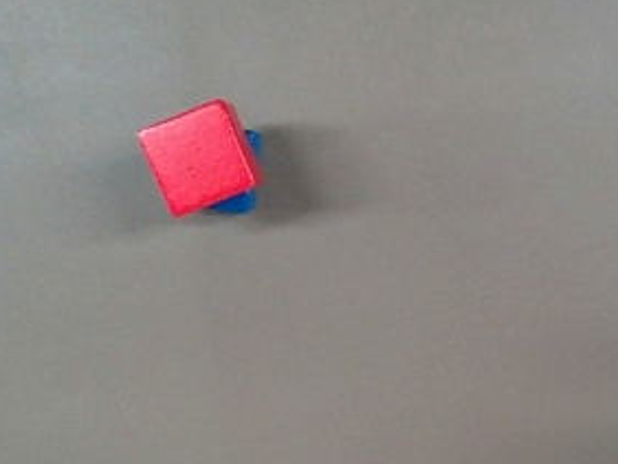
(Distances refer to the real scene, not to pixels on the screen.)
distance from point (x=216, y=34) to point (x=300, y=286) is roughly 169 millimeters
Seen from the camera, point (x=583, y=278) lies at a depth of 553 millimeters.
Along the camera's viewing axis, point (x=113, y=425) is 582 millimeters out.
From the lens, point (x=568, y=249) is about 552 millimeters away.
In this image, the depth of point (x=489, y=330) is roughly 560 millimeters.
